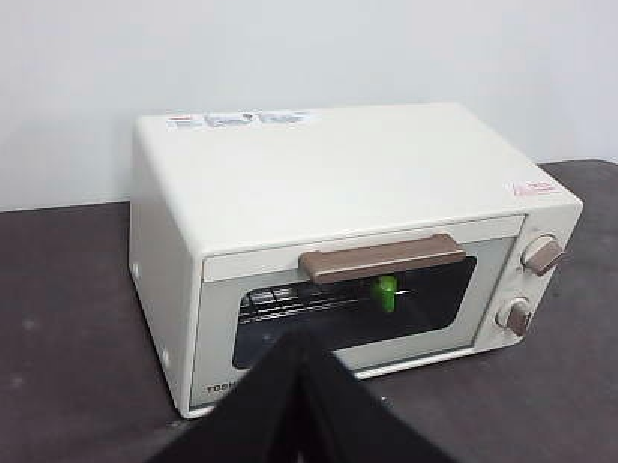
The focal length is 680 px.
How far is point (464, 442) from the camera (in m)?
0.63
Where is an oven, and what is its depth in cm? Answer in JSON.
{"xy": [347, 177], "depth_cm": 58.5}
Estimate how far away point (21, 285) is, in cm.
71.6
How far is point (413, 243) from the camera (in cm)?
54.3
